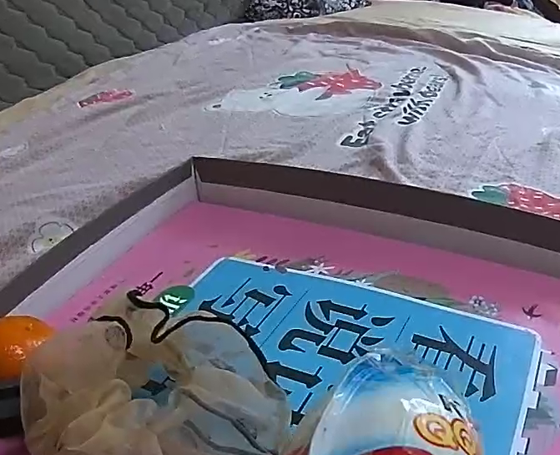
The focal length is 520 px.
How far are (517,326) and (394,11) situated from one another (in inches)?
48.56

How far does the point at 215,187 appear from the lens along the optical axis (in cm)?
32.8

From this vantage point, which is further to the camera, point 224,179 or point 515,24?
point 515,24

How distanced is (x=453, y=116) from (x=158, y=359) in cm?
38.2

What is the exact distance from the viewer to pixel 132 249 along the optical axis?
0.961ft

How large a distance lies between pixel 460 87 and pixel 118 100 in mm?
379

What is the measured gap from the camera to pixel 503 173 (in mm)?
350

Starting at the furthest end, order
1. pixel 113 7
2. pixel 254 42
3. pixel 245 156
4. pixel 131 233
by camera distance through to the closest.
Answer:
pixel 113 7 → pixel 254 42 → pixel 245 156 → pixel 131 233

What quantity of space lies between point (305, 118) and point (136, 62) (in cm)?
41.0

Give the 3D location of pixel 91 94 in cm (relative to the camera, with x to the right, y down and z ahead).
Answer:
(-24.5, -17.9, 61.8)

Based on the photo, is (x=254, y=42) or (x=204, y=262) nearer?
(x=204, y=262)

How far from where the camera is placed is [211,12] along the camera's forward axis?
115.8 cm

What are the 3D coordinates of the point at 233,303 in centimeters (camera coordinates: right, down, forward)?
(-2.2, 3.5, 23.9)

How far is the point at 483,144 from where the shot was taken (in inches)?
15.44

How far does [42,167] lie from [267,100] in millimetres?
222

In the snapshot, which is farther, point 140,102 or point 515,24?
point 515,24

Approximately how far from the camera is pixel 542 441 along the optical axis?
0.150 meters

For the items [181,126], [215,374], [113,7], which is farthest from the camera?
[113,7]

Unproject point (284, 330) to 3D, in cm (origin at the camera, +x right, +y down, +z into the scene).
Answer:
(0.2, 4.4, 21.7)

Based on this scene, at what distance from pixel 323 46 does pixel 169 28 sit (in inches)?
19.38

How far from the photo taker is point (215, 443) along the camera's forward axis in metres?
0.133

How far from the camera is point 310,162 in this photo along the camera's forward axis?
0.374 meters

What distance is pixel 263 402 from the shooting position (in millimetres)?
144
